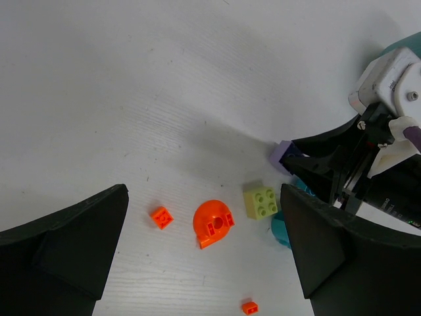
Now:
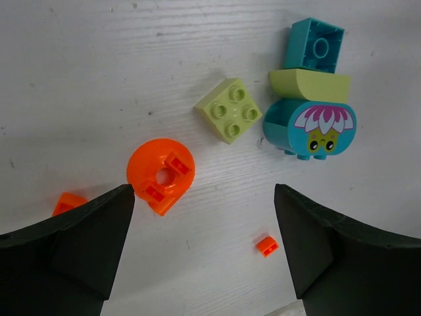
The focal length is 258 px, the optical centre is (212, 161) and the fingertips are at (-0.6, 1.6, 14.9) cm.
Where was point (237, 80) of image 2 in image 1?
[272, 188]
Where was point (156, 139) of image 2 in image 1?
[219, 201]
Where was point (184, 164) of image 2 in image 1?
[232, 220]
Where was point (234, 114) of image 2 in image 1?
[265, 204]
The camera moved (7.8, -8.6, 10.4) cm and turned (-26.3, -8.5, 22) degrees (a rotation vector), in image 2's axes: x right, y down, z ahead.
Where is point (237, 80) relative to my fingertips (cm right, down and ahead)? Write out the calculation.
In image 1: (272, 188)
Lens distortion: small
Corrected for the turn = (272, 188) rotated by (26.3, 8.5, -22) degrees = (303, 29)
Parallax in x = 303 - 237 = 66 px
Pixels from centre = 303 - 212 = 91 px
Depth = (focal length × move right - pixels from centre × move ahead) / parallax = (258 × 7.8 - 91 × 10.4) / 66 = (2012.4 - 946.4) / 66 = 1066 / 66 = 16.2 cm
Right of the camera = (x - centre x) × depth / focal length = (237 - 212) × 16.2 / 258 = 1.6 cm
Down from the camera = (y - centre y) × depth / focal length = (80 - 161) × 16.2 / 258 = -5.1 cm
Offset = (right, down, depth) - fingertips = (1.6, -5.1, 16.2) - (-0.6, 1.6, 14.9) = (2.2, -6.7, 1.3) cm
If I closed now, would that point be between the fingertips? no
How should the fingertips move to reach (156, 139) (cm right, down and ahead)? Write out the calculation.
In image 1: (219, 201)
Lens distortion: small
Corrected for the turn = (219, 201) rotated by (26.3, 8.5, -22) degrees = (250, 68)
Parallax in x = 250 - 156 = 94 px
Pixels from centre = 250 - 212 = 38 px
Depth = (focal length × move right - pixels from centre × move ahead) / parallax = (258 × 7.8 - 38 × 10.4) / 94 = (2012.4 - 395.2) / 94 = 1617.2 / 94 = 17.2 cm
Right of the camera = (x - centre x) × depth / focal length = (156 - 212) × 17.2 / 258 = -3.7 cm
Down from the camera = (y - centre y) × depth / focal length = (139 - 161) × 17.2 / 258 = -1.5 cm
Offset = (right, down, depth) - fingertips = (-3.7, -1.5, 17.2) - (-0.6, 1.6, 14.9) = (-3.1, -3.1, 2.3) cm
If I closed now, would that point be between the fingertips? no
